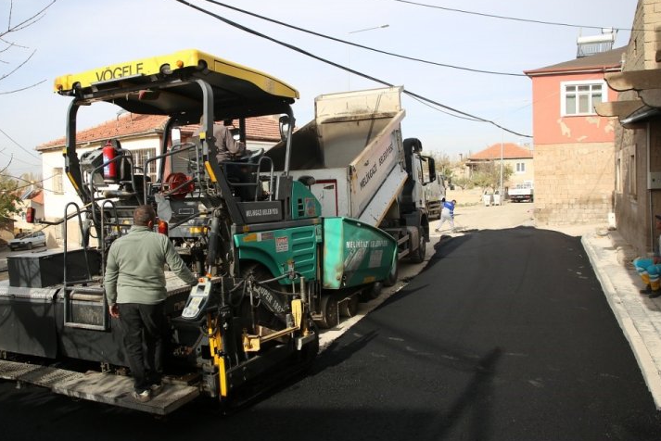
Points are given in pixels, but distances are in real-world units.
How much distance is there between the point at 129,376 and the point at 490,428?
111 inches

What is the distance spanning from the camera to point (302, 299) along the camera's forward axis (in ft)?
17.9

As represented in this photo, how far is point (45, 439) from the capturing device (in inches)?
165

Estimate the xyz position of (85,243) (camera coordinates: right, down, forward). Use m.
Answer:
(-2.41, 0.22, 5.55)

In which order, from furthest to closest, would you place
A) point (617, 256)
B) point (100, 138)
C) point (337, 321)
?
1. point (100, 138)
2. point (617, 256)
3. point (337, 321)

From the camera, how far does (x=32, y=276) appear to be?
5.17 m

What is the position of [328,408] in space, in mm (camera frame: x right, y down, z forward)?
(-17, 1530, 4695)

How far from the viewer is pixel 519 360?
571cm

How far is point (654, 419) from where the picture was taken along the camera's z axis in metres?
4.29

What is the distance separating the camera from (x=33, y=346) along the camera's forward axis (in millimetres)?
4966

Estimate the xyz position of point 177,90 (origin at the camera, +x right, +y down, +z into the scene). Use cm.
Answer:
(-155, -132, 570)

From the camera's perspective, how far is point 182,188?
529 cm

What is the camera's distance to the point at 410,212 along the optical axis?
12.0m

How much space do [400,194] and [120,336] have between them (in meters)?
8.09

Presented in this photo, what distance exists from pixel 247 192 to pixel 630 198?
34.7 ft

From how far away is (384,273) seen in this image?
28.6 ft

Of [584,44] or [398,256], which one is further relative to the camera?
[584,44]

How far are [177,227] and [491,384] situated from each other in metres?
3.17

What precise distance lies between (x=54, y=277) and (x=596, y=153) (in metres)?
21.1

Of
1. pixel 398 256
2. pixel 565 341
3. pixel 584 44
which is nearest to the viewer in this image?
pixel 565 341

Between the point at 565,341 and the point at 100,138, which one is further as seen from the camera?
the point at 100,138

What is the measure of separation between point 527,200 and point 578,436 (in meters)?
42.0

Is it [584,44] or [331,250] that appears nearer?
[331,250]
